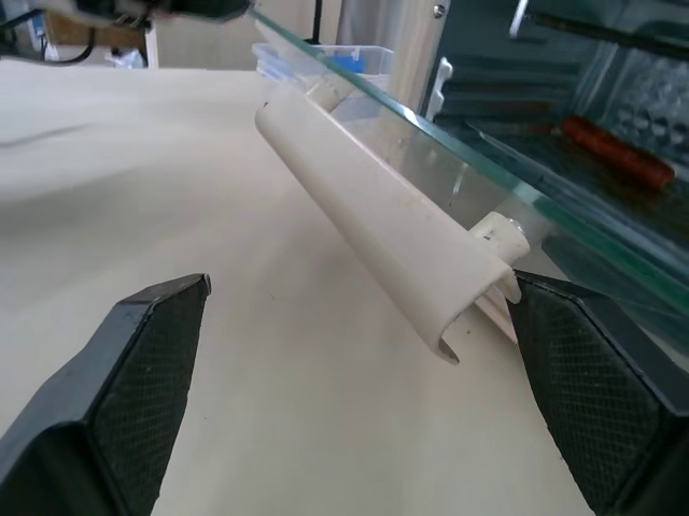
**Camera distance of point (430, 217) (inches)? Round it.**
4 inches

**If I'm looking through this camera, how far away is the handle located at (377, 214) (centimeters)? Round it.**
11 centimeters

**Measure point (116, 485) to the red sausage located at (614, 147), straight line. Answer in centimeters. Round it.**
41 centimeters

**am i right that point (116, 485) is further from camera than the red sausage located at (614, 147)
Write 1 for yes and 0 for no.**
0

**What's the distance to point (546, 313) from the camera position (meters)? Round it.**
0.08 meters

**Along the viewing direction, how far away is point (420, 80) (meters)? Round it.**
0.27 meters

